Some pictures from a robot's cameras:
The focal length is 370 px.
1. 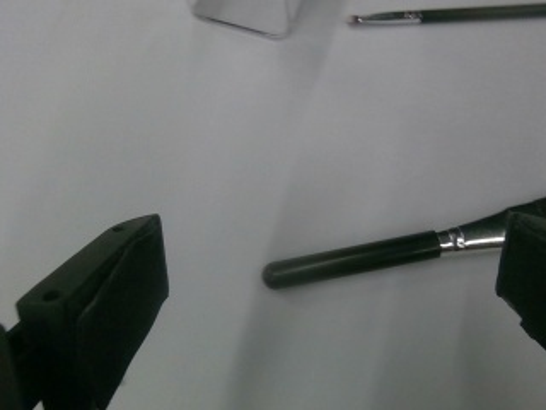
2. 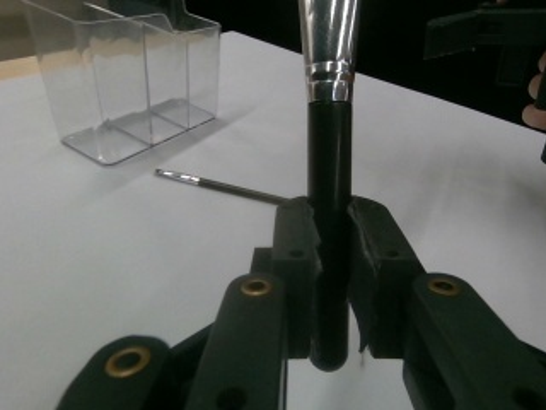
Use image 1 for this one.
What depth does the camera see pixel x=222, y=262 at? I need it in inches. 6.5in.
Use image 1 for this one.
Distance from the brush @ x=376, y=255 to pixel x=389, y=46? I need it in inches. 4.1in.
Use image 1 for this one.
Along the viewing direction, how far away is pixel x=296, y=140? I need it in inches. 6.8in.
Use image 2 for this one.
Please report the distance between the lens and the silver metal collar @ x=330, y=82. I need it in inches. 3.0in.
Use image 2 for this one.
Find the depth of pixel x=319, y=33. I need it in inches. 3.0in.
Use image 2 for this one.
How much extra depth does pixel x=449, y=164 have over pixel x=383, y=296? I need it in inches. 10.9in.
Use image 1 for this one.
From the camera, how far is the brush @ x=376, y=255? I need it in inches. 5.9in.
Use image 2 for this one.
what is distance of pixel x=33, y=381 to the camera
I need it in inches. 6.0in.
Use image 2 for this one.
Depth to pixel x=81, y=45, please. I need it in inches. 8.7in.
